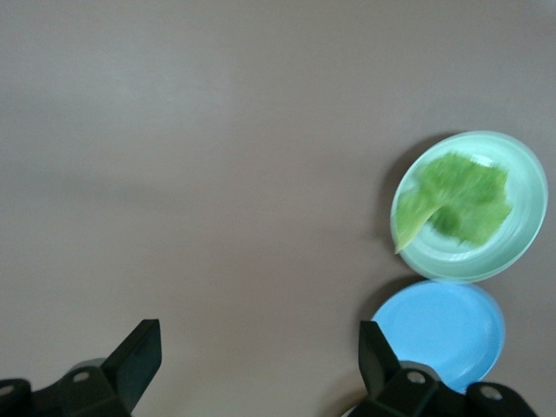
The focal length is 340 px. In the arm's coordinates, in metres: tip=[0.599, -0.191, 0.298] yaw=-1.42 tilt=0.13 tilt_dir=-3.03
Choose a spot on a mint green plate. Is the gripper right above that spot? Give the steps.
Mint green plate: at (435, 255)
Spot straight below the gripper: (274, 210)
Error right in the picture ≈ 0.223 m
Error up in the picture ≈ -0.065 m
Picture right, in the arm's axes = (cos(yaw), sin(yaw)) = (cos(-1.42), sin(-1.42)) = (0.150, -0.989)
Picture up, in the arm's axes = (-sin(yaw), cos(yaw)) = (0.989, 0.150)
Move = error right × picture right + error up × picture up = 0.223 × (0.150, -0.989) + (-0.065) × (0.989, 0.150) = (-0.031, -0.230) m
New position = tip + move = (0.599, -0.191) + (-0.031, -0.230) = (0.568, -0.421) m
Distance to move = √((-0.031)² + (-0.230)²) = 0.232 m
Lined up (within 0.02 m)? 0.232 ≥ 0.02, so no
